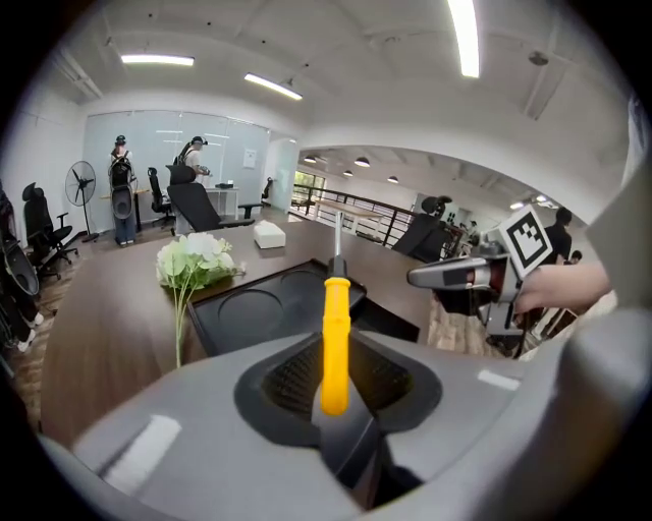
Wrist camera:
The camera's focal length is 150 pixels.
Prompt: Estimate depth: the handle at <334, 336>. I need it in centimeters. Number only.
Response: 10.7

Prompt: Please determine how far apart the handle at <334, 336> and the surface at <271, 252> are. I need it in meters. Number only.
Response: 0.426

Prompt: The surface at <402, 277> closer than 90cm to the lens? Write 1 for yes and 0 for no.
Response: 1

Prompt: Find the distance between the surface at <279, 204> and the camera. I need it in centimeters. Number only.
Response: 475.5

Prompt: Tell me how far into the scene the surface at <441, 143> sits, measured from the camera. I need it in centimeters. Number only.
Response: 176.6

